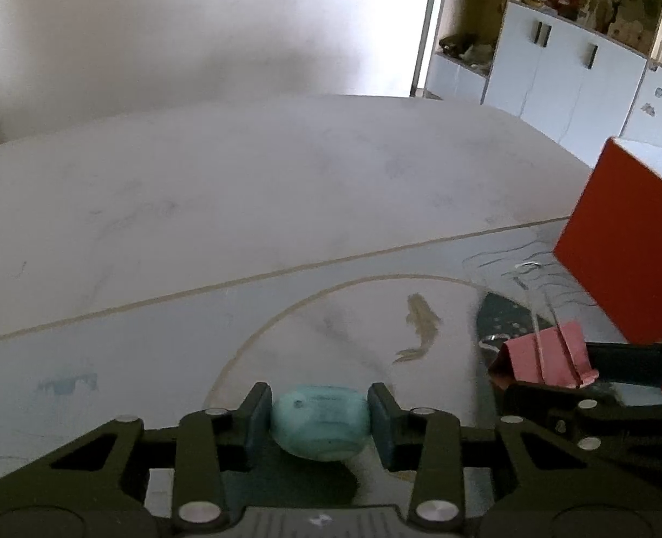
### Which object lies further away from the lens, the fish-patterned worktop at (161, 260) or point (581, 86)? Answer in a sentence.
Comparing point (581, 86) and the fish-patterned worktop at (161, 260), the more distant object is point (581, 86).

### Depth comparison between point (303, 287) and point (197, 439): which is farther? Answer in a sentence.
In this photo, of point (303, 287) and point (197, 439), the more distant one is point (303, 287).

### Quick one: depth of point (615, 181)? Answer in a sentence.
Looking through the camera, point (615, 181) is about 22.6cm away.

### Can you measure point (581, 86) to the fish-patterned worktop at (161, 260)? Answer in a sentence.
Point (581, 86) and the fish-patterned worktop at (161, 260) are 220.8cm apart.

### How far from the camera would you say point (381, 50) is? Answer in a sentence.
The camera sees point (381, 50) at a depth of 109.5cm.

